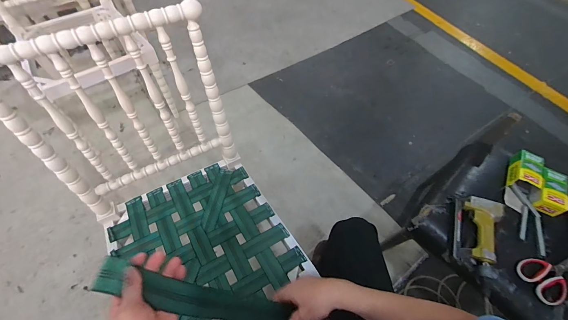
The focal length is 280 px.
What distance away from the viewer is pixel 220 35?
1.82 metres

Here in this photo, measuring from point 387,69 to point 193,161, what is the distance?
1335mm

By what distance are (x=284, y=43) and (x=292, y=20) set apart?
217mm

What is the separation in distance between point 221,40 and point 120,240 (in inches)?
57.11

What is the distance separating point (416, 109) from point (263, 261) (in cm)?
135.4

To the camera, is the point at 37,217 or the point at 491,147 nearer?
the point at 491,147

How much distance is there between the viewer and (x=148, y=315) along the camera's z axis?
0.38 m

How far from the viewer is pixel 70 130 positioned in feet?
1.92

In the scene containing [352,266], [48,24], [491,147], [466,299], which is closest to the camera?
[352,266]

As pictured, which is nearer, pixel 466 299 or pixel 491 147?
pixel 491 147

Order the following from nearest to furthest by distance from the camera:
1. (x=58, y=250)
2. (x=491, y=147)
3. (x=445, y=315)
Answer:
(x=445, y=315) < (x=491, y=147) < (x=58, y=250)

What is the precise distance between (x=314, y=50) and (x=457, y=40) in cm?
104.2

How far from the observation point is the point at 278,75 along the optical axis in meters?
1.67

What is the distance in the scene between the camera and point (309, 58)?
1.86m

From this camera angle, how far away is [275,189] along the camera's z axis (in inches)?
52.18

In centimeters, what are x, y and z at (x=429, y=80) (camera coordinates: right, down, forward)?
(86.7, -47.7, 165.1)

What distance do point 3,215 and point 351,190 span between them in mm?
1564

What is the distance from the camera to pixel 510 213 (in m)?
0.76

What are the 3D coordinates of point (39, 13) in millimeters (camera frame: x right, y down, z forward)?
(-1540, -922, 1742)

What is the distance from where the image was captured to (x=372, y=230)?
70.7 cm

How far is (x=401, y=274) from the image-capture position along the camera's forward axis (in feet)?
3.67

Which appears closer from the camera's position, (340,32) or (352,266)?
(352,266)

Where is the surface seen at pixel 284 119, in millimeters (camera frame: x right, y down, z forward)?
(1, -220, 1495)
